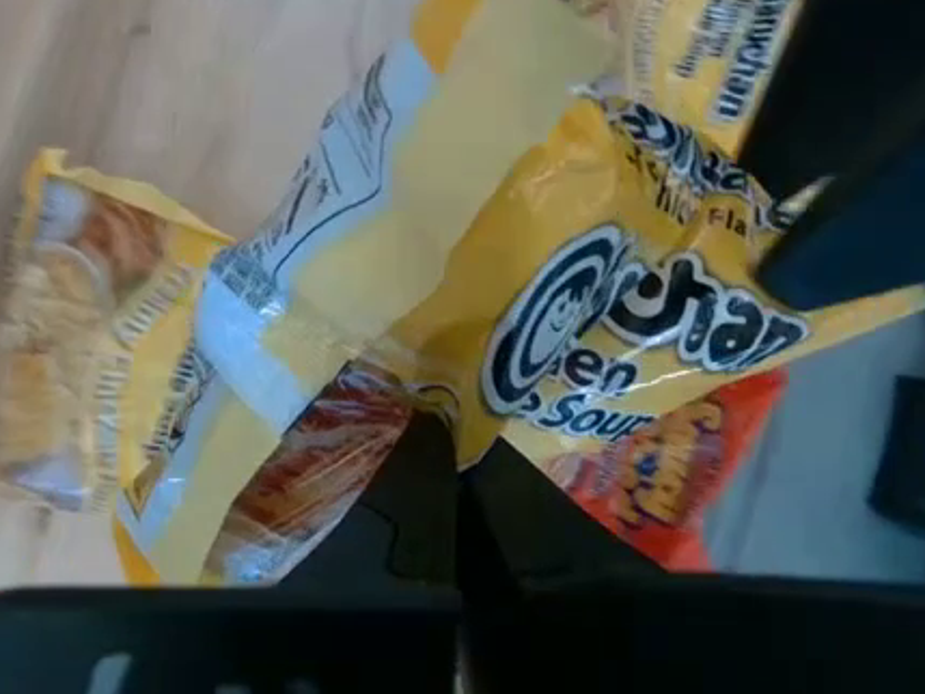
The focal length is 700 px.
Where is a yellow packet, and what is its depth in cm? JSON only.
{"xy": [78, 384], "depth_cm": 25.9}
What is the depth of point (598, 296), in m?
0.10
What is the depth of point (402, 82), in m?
0.09
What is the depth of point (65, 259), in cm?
25.3
